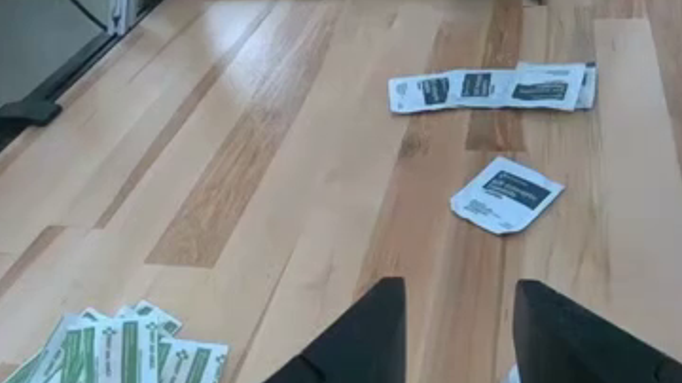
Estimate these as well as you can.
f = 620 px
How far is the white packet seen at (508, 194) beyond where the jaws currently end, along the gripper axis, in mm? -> 247 millimetres
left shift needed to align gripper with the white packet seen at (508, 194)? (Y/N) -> N
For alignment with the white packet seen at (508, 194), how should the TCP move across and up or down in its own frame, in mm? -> right 52 millimetres, down 72 millimetres
